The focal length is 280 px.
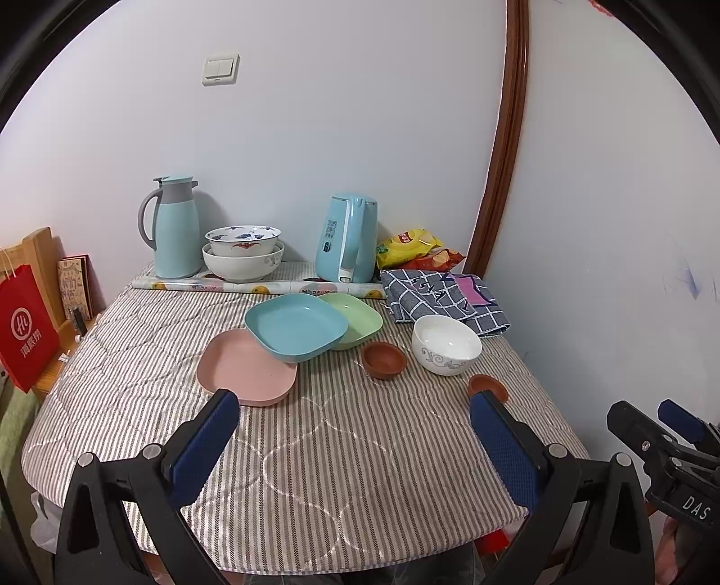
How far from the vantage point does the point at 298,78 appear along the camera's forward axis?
481 millimetres

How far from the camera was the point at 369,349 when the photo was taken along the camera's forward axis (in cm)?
42.9

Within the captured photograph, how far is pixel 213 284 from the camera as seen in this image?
0.530 m

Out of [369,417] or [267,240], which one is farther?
[267,240]

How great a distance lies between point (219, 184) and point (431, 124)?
1.893 ft

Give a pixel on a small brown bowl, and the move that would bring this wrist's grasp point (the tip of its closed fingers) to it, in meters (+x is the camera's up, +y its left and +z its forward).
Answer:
(385, 360), offset (-0.040, -0.048, 0.305)

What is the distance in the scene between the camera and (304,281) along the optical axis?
0.586 m

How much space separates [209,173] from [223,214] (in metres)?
0.119

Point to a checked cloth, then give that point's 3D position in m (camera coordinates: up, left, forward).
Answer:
(446, 302), at (0.025, -0.197, 0.580)

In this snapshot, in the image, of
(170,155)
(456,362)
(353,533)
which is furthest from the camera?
(170,155)

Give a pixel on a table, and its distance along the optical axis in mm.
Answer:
(315,450), 293 mm

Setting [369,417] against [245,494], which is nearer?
[245,494]

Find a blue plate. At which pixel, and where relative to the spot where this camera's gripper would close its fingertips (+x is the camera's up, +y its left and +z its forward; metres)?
(295,326), offset (0.014, 0.094, 0.298)

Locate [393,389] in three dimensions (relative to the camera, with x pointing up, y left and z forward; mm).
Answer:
(-112, -55, 395)

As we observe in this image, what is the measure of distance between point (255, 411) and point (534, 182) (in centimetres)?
80.5

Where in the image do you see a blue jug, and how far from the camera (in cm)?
[173,230], 49.9 cm

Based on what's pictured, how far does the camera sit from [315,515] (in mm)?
226

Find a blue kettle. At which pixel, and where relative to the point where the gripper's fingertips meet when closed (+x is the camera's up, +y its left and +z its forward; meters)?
(347, 239), offset (0.180, 0.016, 0.398)

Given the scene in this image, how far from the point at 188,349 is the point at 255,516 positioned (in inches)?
11.32

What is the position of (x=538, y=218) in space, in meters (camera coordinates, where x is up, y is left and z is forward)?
(0.245, -0.471, 0.568)

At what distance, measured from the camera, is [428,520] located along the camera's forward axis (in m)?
0.233

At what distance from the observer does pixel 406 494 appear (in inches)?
10.26

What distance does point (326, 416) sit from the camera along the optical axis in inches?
13.27
